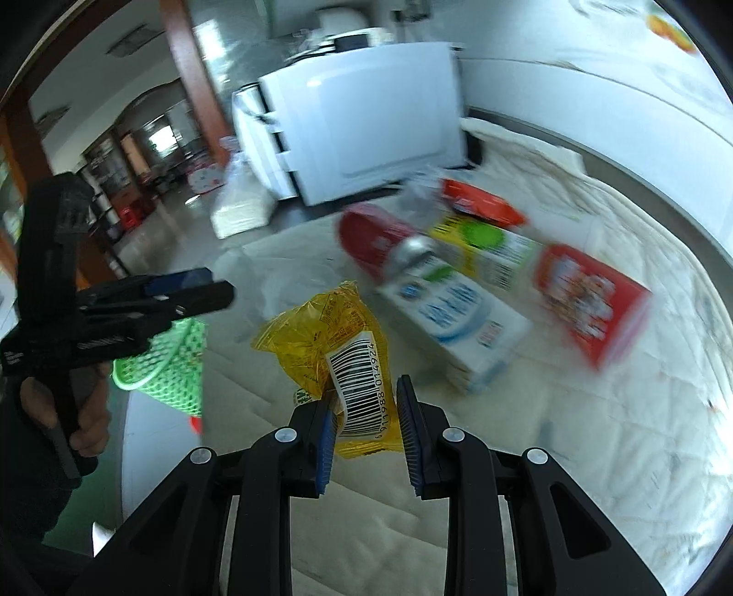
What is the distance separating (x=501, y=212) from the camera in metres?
0.26

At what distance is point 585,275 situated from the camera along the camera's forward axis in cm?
17.2

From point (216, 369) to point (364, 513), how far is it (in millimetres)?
210

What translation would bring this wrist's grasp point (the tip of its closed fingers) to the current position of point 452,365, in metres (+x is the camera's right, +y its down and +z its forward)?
(0.060, 0.001, 0.061)

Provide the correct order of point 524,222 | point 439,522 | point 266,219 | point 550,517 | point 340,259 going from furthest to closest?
point 266,219 → point 340,259 → point 524,222 → point 439,522 → point 550,517

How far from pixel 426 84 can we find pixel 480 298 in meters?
0.36

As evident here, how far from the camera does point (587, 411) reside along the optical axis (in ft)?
0.54

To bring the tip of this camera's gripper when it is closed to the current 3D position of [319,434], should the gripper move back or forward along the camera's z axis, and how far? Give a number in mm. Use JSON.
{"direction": "back", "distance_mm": 50}

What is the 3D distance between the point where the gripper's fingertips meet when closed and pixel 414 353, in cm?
11.6

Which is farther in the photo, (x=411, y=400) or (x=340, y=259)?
(x=340, y=259)

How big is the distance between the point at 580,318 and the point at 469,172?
12.86 inches

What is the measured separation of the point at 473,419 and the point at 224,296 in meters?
0.19

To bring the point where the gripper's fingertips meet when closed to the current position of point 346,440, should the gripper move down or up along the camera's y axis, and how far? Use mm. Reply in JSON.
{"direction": "down", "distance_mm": 21}

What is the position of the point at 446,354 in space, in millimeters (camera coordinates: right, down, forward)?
(57, 29, 189)

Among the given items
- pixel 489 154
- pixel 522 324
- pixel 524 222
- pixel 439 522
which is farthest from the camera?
pixel 489 154

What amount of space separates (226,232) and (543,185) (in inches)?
21.39

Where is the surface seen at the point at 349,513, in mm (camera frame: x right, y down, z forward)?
(-11, 142, 162)

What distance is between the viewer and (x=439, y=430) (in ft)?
0.26

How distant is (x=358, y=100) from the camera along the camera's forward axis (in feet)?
1.08

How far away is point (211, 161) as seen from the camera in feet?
10.90

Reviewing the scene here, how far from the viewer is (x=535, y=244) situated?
0.750 feet

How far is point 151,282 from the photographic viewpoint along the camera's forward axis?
0.18 meters

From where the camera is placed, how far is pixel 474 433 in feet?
0.60

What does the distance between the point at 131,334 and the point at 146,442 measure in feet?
5.03

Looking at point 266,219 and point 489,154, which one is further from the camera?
point 266,219

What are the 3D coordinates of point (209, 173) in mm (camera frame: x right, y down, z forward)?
(-2243, -1998, 3237)

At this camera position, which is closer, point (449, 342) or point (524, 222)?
point (449, 342)
